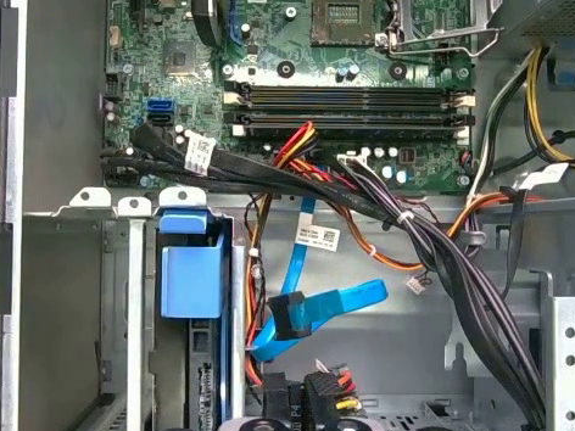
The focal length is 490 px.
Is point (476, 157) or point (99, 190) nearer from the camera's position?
point (99, 190)

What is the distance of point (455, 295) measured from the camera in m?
0.233

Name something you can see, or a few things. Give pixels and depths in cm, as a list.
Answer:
- black plug (329, 380): 15.8 cm
- bright blue carrier (190, 279): 17.7 cm

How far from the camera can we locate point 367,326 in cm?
33.8

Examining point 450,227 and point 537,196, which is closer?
point 537,196

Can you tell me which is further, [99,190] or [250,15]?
[250,15]

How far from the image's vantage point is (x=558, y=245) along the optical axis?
0.232 metres

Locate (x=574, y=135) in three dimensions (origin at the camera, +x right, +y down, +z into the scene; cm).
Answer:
(19.6, -5.5, 33.6)

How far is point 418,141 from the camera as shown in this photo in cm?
32.4

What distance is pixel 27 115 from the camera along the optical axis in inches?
6.73

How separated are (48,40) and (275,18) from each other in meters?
0.155

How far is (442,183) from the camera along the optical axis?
0.325 m

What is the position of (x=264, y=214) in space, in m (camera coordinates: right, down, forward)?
(-0.013, 0.000, 0.271)

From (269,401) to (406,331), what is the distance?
8.44 inches

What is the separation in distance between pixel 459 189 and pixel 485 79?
3.16 inches

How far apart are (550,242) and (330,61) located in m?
0.174

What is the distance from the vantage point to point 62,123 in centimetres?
23.9

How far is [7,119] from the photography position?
0.164 metres
